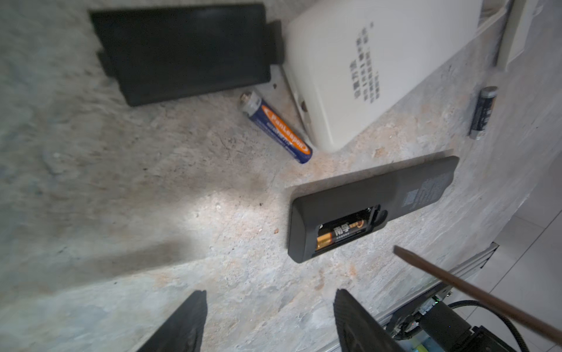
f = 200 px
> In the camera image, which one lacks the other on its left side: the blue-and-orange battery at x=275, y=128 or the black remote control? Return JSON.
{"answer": "the blue-and-orange battery"}
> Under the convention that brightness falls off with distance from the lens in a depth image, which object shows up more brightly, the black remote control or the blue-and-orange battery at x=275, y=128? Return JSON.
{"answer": "the blue-and-orange battery"}
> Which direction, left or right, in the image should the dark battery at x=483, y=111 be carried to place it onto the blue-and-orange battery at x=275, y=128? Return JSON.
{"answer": "left"}
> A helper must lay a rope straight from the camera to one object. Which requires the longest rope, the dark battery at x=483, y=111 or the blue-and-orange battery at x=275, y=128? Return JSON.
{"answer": "the dark battery"}
